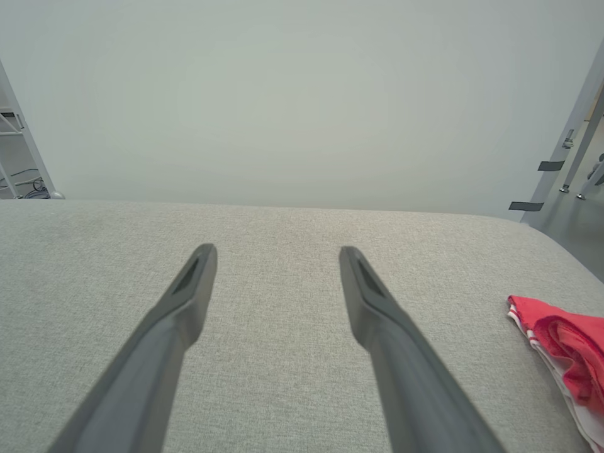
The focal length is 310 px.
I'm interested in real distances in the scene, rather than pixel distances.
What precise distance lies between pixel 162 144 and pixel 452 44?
60.5 centimetres

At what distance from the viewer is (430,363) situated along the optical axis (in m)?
0.069

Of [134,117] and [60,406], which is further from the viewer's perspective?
[134,117]

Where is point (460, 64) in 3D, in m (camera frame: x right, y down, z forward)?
(0.274, -0.282, 0.560)

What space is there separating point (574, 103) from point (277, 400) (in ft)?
2.313

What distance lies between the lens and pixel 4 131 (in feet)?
6.821

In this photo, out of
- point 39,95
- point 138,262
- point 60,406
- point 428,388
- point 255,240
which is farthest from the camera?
point 39,95

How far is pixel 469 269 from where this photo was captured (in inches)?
15.25

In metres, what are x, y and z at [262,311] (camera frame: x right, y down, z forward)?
(-0.040, 0.085, 0.307)

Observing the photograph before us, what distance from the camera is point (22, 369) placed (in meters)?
0.239

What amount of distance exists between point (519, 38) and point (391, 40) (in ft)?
0.676

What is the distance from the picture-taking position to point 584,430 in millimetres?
233

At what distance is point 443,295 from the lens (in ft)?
1.130

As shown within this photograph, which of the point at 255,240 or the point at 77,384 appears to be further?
the point at 255,240

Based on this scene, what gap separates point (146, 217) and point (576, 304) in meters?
0.554

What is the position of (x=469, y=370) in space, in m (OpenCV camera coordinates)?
(0.139, 0.121, 0.271)

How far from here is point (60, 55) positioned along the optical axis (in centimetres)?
58.3

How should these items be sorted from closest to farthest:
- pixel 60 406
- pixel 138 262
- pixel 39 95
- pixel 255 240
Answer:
1. pixel 60 406
2. pixel 138 262
3. pixel 255 240
4. pixel 39 95

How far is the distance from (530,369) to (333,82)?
51.7 centimetres

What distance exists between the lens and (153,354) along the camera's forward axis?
2.56 inches

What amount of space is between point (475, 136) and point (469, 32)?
186 mm

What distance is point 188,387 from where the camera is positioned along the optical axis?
0.786 ft
